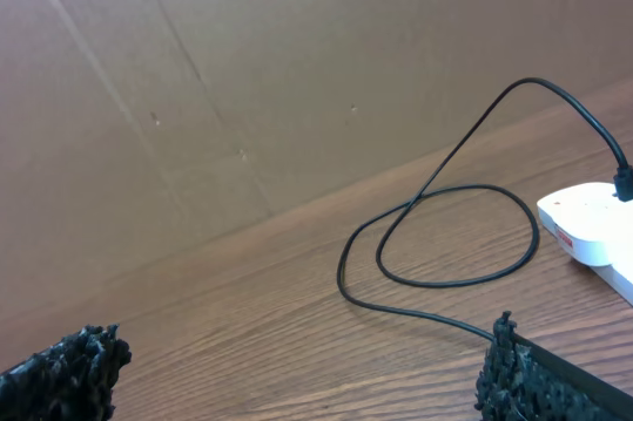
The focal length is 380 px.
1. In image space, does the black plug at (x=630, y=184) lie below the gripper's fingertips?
no
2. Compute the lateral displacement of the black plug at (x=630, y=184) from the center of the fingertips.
right 218 millimeters
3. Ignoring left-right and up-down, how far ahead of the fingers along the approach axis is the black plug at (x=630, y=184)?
167 millimeters
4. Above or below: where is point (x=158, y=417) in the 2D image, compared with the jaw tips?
below
